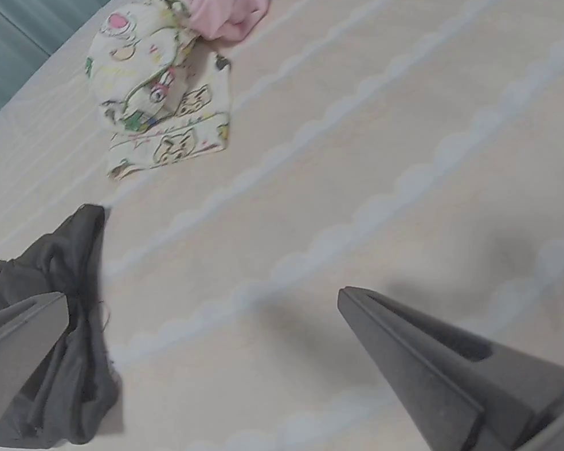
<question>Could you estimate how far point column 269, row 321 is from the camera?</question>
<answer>Estimated at 167 mm.</answer>
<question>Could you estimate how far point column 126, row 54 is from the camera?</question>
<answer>Estimated at 233 mm.</answer>
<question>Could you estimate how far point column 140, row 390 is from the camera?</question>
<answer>Estimated at 174 mm.</answer>
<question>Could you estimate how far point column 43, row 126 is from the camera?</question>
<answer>Estimated at 471 mm.</answer>
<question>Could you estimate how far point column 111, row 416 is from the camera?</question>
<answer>Estimated at 171 mm.</answer>
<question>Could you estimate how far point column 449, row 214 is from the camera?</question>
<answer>Estimated at 151 mm.</answer>
